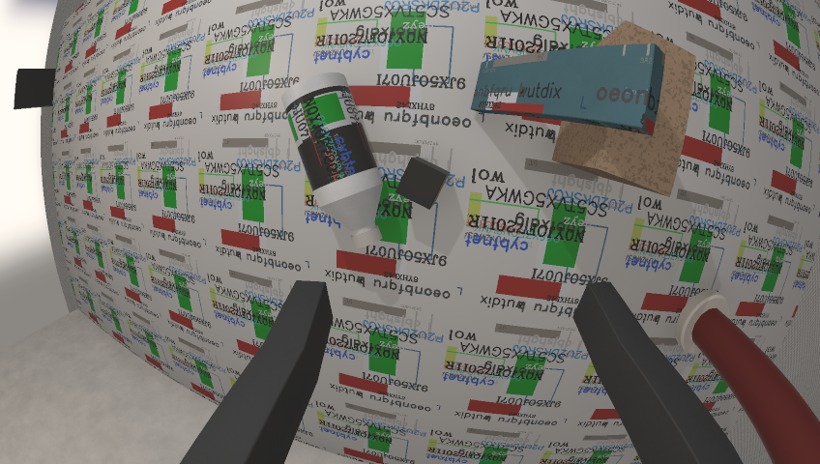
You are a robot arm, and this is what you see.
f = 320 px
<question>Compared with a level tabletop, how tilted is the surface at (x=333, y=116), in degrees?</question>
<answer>39 degrees.</answer>
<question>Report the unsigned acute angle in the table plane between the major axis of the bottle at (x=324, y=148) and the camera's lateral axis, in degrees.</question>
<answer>70 degrees.</answer>
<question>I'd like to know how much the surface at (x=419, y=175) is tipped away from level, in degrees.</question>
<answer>0 degrees.</answer>
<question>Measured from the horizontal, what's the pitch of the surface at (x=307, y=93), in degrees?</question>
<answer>12 degrees.</answer>
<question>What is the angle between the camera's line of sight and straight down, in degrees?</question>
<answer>19 degrees.</answer>
